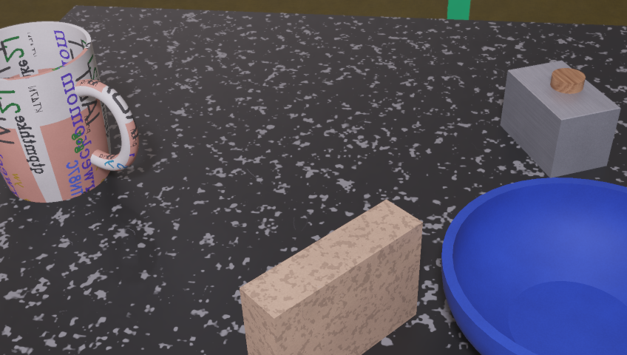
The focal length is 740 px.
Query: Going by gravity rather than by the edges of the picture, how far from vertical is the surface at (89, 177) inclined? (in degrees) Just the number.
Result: 7
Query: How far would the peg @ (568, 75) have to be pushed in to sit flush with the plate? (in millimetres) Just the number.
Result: 7
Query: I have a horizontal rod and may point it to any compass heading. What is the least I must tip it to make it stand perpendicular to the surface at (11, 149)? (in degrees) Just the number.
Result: 2
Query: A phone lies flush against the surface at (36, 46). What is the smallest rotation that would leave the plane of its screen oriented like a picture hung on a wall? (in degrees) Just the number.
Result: 0
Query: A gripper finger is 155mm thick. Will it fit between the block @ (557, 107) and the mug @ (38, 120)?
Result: yes
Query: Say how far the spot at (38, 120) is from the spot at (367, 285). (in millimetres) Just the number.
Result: 218
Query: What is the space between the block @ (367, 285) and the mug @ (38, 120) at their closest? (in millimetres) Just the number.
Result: 153
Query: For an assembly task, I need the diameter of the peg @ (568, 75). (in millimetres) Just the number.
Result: 20
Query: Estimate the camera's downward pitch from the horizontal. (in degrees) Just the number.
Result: 36
